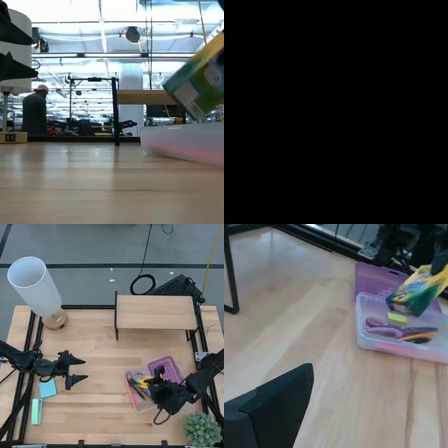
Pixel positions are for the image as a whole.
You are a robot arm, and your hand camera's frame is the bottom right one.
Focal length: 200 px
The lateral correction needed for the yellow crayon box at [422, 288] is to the right.
